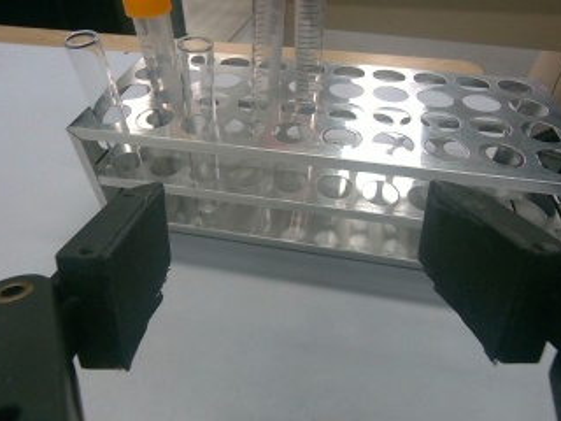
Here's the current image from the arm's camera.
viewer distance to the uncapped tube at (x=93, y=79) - 172mm.
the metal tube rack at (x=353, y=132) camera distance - 181mm.
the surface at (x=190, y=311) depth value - 193mm.
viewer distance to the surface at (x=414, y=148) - 172mm.
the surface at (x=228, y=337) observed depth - 183mm.
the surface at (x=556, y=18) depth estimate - 1268mm.
